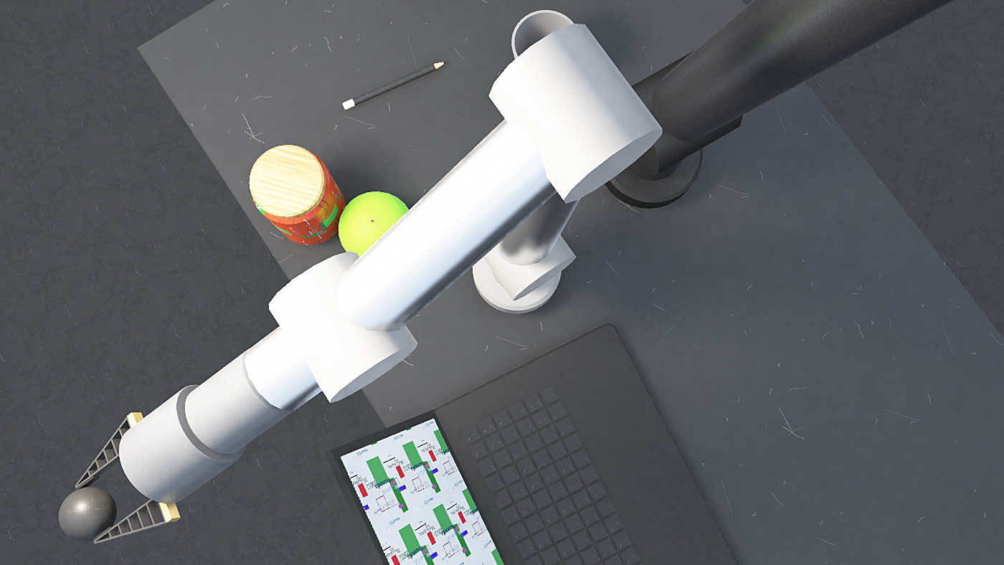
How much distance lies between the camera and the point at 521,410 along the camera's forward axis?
3.221 ft

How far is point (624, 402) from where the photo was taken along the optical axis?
98.6 cm

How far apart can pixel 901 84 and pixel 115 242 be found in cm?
175.5

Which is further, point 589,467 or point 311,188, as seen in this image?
point 589,467

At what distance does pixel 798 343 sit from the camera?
1012 mm

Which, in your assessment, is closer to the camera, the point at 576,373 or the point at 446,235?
the point at 446,235

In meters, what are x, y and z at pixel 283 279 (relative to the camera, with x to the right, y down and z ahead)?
(-0.464, -0.005, 1.922)

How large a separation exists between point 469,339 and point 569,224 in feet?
0.568

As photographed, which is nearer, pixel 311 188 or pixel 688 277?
pixel 311 188

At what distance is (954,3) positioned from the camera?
204.8 centimetres

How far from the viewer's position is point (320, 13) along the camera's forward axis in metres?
1.067

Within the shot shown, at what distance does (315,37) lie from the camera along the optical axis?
106.2 centimetres

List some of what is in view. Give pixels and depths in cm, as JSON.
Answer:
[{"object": "jar", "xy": [297, 194], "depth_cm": 89.7}]

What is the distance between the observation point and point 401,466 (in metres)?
0.876

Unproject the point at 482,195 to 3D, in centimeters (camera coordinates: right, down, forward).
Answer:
(-1.2, -5.4, 56.3)

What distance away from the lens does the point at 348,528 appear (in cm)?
184.1

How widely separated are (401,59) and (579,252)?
308 millimetres

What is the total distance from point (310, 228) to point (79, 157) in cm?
125.8
